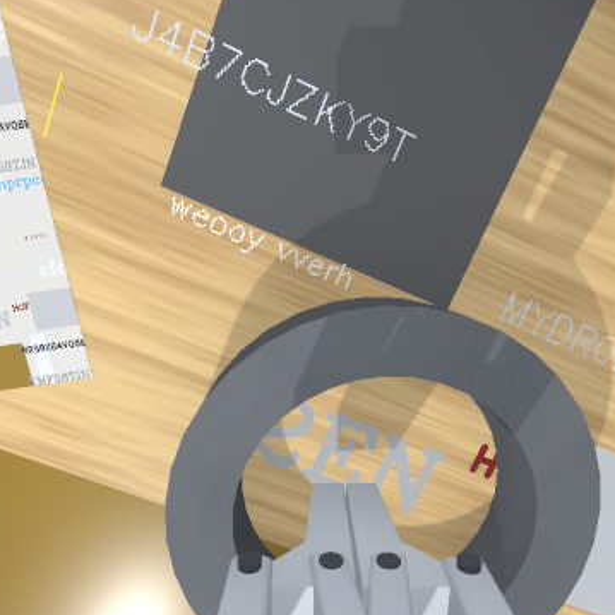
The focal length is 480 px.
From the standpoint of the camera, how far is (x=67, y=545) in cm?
13.6

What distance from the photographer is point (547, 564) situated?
11.5cm

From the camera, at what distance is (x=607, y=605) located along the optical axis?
14.4 centimetres

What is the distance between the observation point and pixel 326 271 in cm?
13.0

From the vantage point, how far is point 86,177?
12.6 cm

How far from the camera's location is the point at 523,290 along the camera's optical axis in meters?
0.133

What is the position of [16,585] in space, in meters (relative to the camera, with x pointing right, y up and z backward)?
(-0.088, -0.084, -0.137)

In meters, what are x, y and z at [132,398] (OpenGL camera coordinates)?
(-0.048, -0.026, -0.132)

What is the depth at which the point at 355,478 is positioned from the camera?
13.7cm

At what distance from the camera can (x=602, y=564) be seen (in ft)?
0.466

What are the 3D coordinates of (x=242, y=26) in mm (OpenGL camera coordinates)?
(-15, 65, -124)

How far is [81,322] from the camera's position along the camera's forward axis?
0.425ft

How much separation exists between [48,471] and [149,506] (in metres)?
0.030
